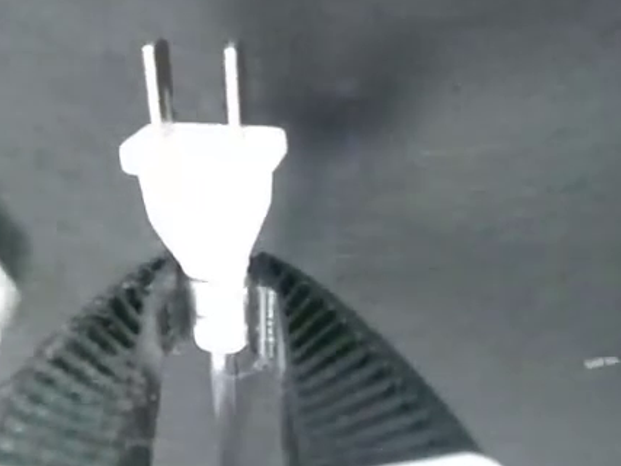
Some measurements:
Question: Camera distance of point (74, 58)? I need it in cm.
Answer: ~13cm

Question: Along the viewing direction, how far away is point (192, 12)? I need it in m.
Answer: ~0.12m

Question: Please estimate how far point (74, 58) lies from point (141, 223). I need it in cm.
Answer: ~4cm

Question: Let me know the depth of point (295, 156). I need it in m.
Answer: ~0.14m

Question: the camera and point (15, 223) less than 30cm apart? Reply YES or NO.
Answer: YES

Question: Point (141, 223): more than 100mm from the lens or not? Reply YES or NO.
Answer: YES

